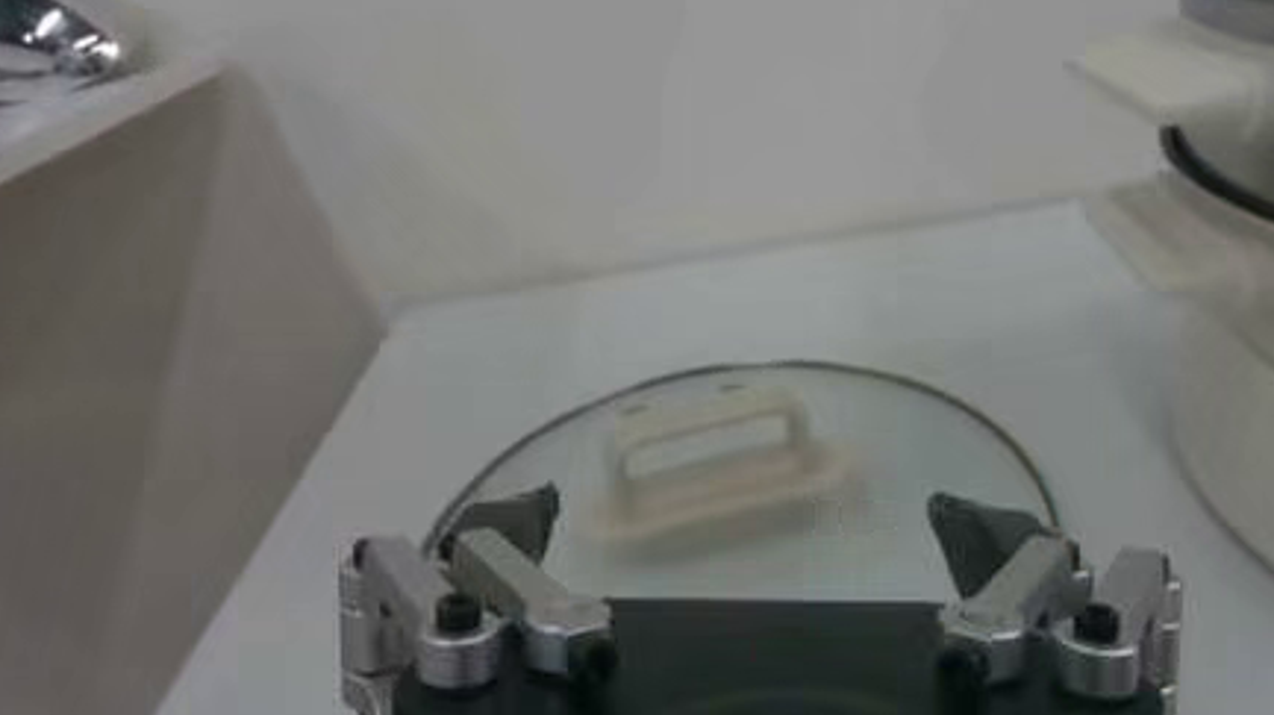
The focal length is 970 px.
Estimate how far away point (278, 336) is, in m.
0.726
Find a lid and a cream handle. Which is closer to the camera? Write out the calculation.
Lid: pixel (745, 475), depth ≈ 40.8 cm
Cream handle: pixel (1196, 77), depth ≈ 28.6 cm
Compare the depths: 28.6 < 40.8
Closer to the camera: cream handle
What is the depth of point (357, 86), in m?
0.645
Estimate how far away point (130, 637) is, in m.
0.854
